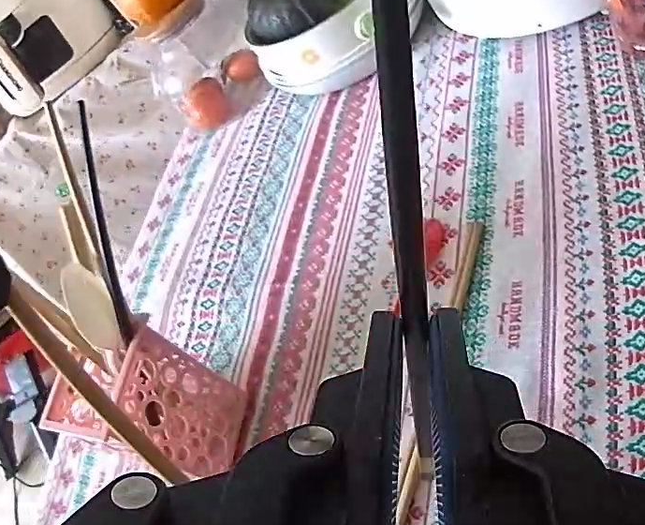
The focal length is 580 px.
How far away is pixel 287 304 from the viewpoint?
15.78 inches

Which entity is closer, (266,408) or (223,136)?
(266,408)

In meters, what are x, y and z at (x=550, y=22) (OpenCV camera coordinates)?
(0.164, -0.173, 0.371)

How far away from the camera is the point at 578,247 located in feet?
0.968

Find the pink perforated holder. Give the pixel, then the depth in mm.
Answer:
[177, 402], 325 mm

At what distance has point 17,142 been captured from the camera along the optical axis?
2.466 feet

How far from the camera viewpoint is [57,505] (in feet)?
1.376

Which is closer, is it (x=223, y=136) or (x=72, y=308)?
(x=72, y=308)

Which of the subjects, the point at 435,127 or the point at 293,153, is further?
the point at 293,153

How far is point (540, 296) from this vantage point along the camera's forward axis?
29.4 cm

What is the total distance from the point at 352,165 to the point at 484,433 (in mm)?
370

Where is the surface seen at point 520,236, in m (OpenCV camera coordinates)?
(0.115, -0.014, 0.322)

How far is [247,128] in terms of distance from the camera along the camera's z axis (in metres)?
0.560

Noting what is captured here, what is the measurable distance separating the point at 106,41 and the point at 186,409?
1.918 ft

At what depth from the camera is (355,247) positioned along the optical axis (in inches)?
15.44

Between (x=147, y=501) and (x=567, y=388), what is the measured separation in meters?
0.232

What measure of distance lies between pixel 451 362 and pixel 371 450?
1.02 inches

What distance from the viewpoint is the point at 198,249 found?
49.1cm

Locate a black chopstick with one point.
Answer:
(394, 121)
